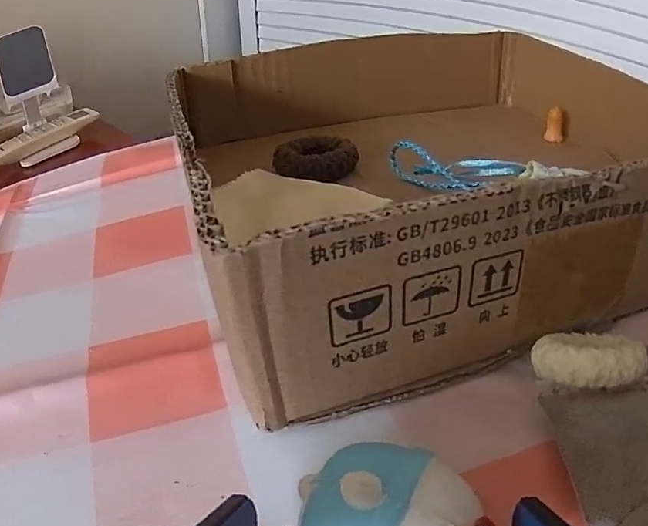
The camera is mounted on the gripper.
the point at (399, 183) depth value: 31.1 cm
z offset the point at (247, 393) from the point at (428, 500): 6.2 cm
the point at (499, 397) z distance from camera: 19.5 cm
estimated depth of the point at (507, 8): 56.2 cm
